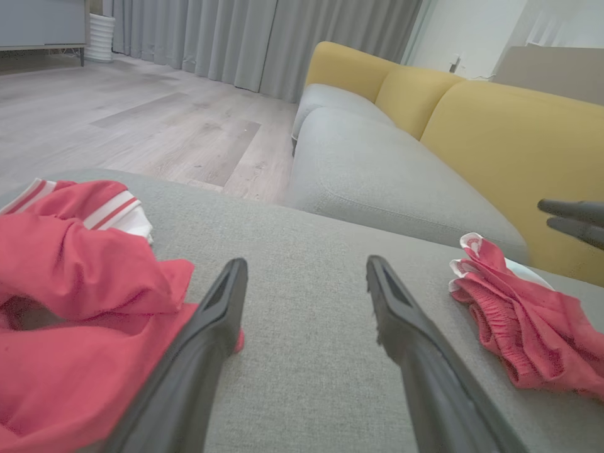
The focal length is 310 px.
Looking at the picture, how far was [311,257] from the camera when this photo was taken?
337 millimetres

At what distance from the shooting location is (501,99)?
1.08 m

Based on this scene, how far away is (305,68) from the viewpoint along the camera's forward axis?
11.423ft

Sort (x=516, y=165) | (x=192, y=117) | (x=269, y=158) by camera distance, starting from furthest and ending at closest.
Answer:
(x=192, y=117) > (x=269, y=158) > (x=516, y=165)

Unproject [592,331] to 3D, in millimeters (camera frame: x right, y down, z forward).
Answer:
(237, 86, 235)

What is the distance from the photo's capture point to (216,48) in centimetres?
336.8

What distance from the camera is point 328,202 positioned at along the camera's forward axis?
65.6 centimetres

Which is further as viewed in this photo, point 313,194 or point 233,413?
point 313,194

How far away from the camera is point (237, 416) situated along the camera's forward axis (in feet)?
0.59

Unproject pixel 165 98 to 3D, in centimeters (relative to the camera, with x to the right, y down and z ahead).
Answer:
(-98.5, -92.7, 224.9)

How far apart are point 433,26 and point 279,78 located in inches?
64.52

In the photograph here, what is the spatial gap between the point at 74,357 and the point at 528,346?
0.31 m

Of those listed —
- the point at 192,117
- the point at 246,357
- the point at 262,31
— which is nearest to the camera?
the point at 246,357

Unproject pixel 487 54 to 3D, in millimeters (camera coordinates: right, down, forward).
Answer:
(1064, -991, 1755)

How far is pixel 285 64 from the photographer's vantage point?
3.46m

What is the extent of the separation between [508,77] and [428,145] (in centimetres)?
56.7

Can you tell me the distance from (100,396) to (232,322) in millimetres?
97

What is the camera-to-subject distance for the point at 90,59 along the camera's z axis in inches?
106.24

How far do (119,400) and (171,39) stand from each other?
404.7 cm

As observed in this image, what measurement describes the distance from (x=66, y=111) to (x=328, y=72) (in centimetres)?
196.3

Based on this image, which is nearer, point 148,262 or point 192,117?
point 148,262

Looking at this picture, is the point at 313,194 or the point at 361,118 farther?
the point at 361,118

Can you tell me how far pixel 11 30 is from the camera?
1.71 meters
